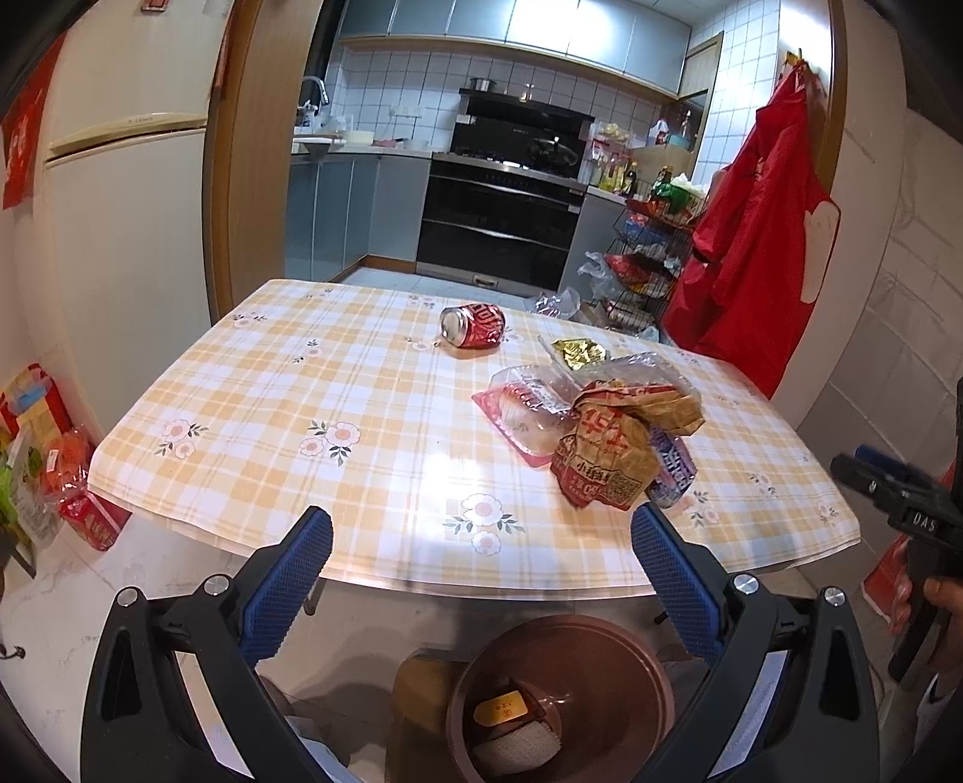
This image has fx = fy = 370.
Prompt: how wide would u say the red can is
(in millimetres) A rough figure will do. Answer in JSON.
Response: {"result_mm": 107}

Prompt: Depth of the checked table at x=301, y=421 from the viewer, in millimetres? A rough figure will do. Answer in JSON.
Response: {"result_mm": 388}

Prompt: Which lies at a shorter distance from the camera: the blue snack wrapper at x=675, y=467 or the red garment? Answer in JSON.
Response: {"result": "blue snack wrapper"}

Prompt: As seen in the photo, which lies farther from the camera: the gold wrapper at x=578, y=352 or the brown bin? Answer in JSON.
Response: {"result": "gold wrapper"}

